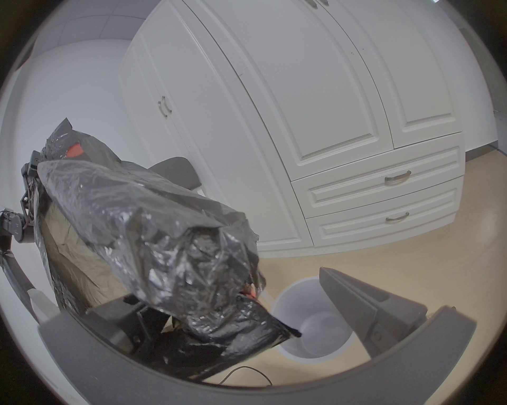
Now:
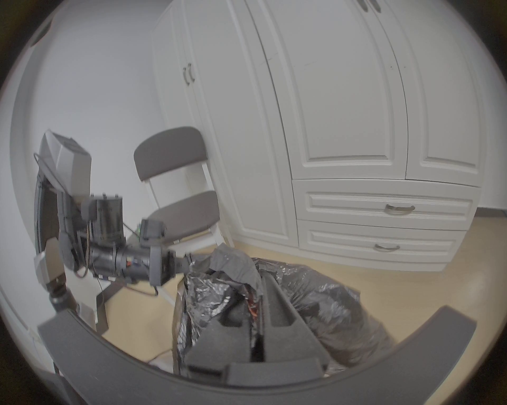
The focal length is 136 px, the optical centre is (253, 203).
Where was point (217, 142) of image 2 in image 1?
[208, 166]
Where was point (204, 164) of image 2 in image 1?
[199, 190]
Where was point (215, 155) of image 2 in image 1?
[209, 179]
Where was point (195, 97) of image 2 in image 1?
[175, 127]
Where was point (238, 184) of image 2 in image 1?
[238, 201]
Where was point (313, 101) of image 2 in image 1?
[291, 104]
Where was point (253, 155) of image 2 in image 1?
[247, 169]
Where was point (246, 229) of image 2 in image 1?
[257, 244]
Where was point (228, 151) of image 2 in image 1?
[220, 172]
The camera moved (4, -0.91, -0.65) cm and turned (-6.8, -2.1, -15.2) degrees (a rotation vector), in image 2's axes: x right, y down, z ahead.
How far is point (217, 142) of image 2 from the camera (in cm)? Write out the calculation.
In image 1: (208, 166)
Lens distortion: small
With the camera's turn undone = (208, 166) rotated by (6.8, 2.1, 15.2) degrees = (225, 138)
Parallax in x = 225 − 217 = 8 px, too small to triangulate
Estimated depth ≈ 61.4 cm
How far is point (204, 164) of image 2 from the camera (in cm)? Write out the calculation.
In image 1: (199, 190)
Lens distortion: small
With the camera's turn undone = (199, 190) rotated by (6.8, 2.1, 15.2) degrees = (211, 161)
Parallax in x = 211 − 204 = 7 px, too small to triangulate
Estimated depth ≈ 68.5 cm
